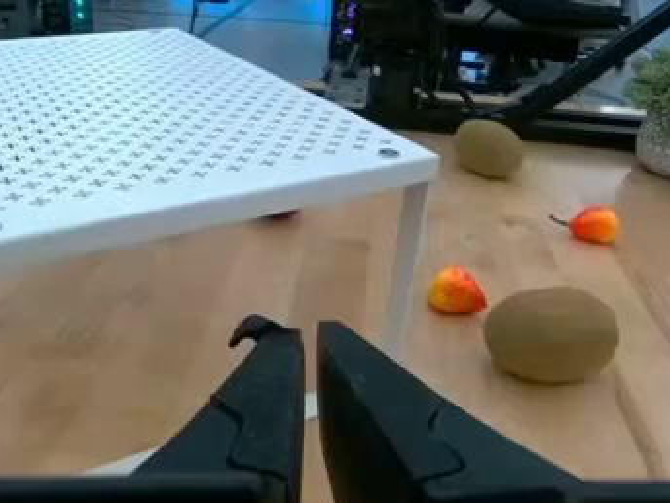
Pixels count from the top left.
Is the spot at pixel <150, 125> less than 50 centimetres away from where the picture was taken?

Yes

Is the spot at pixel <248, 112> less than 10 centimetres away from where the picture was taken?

No

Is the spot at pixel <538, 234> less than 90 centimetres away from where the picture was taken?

Yes

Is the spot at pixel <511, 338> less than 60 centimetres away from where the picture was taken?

Yes

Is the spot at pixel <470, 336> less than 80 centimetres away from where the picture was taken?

Yes

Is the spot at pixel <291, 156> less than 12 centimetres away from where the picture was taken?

No

